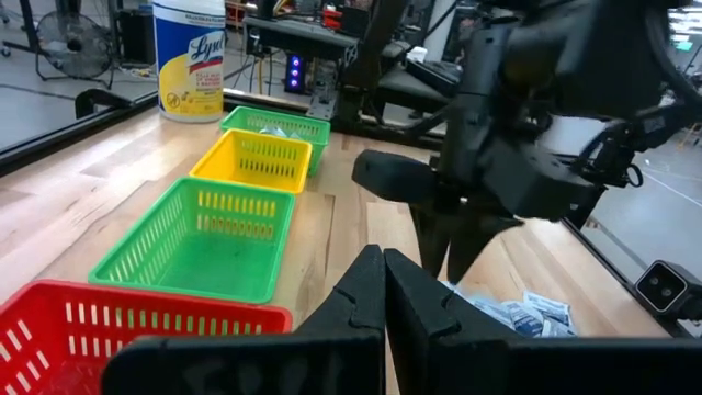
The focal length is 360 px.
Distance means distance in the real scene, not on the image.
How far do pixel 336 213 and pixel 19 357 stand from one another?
339 millimetres

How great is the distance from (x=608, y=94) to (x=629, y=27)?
31 millimetres

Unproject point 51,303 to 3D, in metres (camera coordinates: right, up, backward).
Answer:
(-0.188, -0.064, -0.218)

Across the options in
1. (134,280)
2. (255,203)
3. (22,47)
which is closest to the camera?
(134,280)

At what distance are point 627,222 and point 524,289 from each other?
7.447 feet

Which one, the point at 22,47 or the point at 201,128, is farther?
the point at 22,47

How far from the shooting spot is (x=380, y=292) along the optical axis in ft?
0.248

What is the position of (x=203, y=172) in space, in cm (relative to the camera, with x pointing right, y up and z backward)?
(-17.3, 3.2, -40.7)

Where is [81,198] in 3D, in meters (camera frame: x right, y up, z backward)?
(-0.317, 0.003, -0.409)

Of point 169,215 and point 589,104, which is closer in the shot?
point 589,104

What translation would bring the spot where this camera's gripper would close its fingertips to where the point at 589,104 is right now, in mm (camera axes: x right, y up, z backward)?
(113, 69, -74)

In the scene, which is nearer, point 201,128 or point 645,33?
point 645,33

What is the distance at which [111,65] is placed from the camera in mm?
3246

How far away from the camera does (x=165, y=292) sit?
0.222 meters

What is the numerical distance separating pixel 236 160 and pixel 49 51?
380.8 centimetres

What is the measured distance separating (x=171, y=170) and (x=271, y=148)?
5.71 inches

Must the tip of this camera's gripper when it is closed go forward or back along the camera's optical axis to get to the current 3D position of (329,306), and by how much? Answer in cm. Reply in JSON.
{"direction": "back", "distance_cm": 4.1}

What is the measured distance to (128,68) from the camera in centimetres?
346.8

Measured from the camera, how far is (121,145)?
527 mm

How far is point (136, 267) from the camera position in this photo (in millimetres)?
282

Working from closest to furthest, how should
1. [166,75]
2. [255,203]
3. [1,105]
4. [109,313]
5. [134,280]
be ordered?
[109,313] < [134,280] < [255,203] < [166,75] < [1,105]

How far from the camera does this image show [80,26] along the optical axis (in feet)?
10.039

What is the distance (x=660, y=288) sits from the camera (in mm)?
424

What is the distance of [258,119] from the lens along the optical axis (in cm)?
60.3

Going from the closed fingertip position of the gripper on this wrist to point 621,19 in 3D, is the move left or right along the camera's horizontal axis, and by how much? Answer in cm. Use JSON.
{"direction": "right", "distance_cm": 11.7}

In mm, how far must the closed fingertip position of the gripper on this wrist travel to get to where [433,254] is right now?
195

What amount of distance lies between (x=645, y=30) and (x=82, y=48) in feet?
13.506
